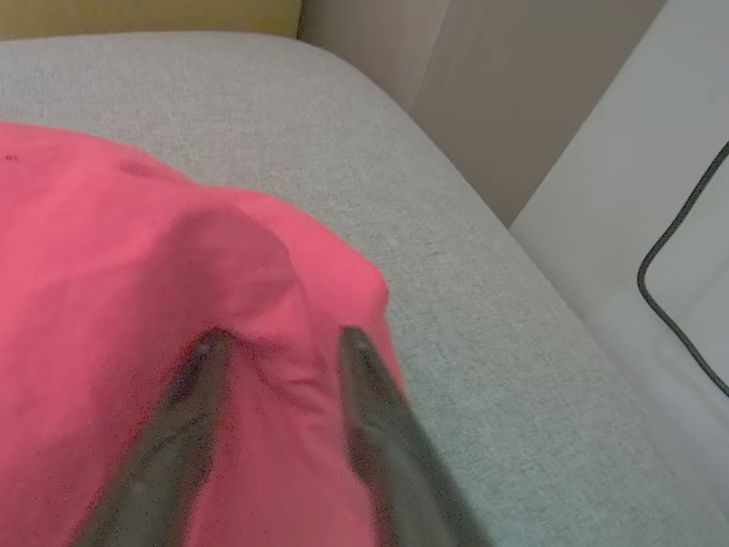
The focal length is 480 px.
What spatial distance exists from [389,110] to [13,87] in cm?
22.1

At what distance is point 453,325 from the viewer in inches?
7.66

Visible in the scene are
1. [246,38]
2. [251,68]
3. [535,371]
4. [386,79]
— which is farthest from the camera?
[386,79]

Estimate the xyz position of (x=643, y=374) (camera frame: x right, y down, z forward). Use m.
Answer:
(0.287, 0.107, 0.548)

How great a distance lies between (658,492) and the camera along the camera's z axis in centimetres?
17.0

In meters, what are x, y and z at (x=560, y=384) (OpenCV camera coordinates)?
(0.071, 0.041, 0.189)

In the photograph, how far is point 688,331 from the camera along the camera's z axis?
1.654ft

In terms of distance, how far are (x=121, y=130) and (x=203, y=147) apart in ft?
0.137

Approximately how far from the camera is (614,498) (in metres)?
0.164

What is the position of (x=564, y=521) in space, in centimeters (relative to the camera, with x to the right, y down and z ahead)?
(6.1, 7.6, 15.4)

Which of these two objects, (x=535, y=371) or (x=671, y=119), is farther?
(x=671, y=119)

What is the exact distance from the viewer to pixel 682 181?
1.591 feet

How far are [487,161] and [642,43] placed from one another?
0.526 ft

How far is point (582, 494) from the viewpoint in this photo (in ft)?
0.530

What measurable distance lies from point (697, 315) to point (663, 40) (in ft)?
0.811

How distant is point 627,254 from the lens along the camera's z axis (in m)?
0.539

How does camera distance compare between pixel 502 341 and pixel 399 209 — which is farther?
pixel 399 209

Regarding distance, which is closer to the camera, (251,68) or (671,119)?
(251,68)

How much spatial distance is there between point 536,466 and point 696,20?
44.5cm

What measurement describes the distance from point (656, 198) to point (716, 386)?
183 millimetres

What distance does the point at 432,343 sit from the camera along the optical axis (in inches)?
7.31

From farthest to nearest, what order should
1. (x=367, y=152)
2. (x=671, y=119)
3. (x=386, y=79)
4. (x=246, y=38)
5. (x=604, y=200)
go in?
(x=604, y=200), (x=671, y=119), (x=386, y=79), (x=246, y=38), (x=367, y=152)

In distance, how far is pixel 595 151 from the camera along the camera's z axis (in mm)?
540
